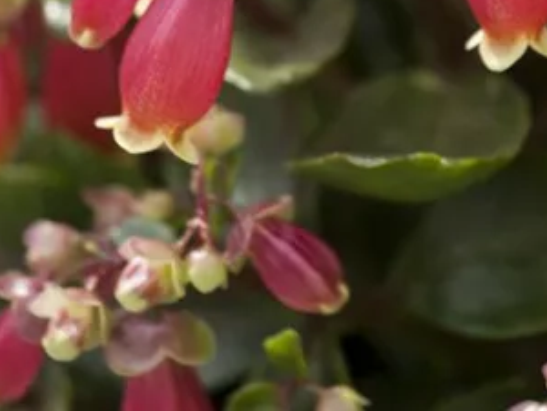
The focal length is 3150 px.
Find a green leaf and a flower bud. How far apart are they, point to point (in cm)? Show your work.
Green leaf: pixel (529, 243), depth ≈ 36.2 cm
Flower bud: pixel (292, 263), depth ≈ 33.3 cm
Gap in the image plane ≈ 2.6 cm
Depth gap = 36.2 - 33.3 = 2.9 cm
Distance = √(gap in the image plane² + depth gap²) = √(2.6² + 2.9²) = 3.9 cm
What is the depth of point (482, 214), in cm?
36.9
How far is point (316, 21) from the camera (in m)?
0.376
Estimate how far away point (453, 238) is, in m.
0.368
